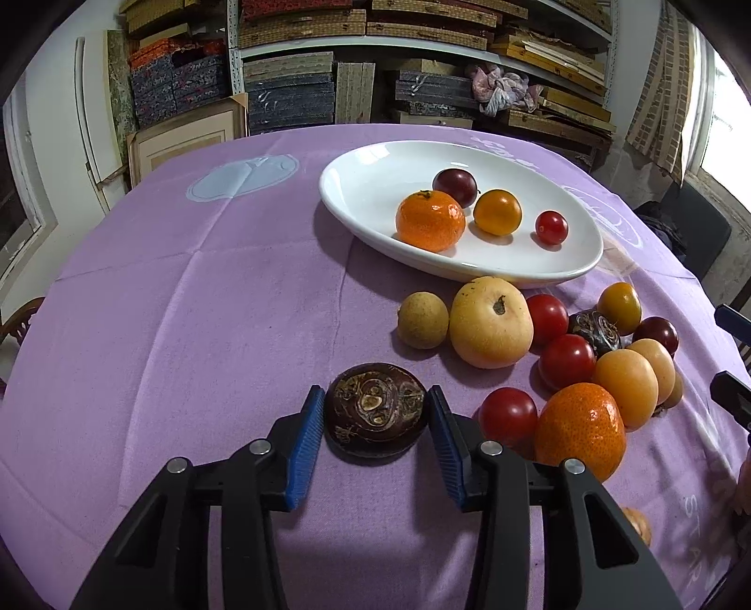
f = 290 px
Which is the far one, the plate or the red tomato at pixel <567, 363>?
plate

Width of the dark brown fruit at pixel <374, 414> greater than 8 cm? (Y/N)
N

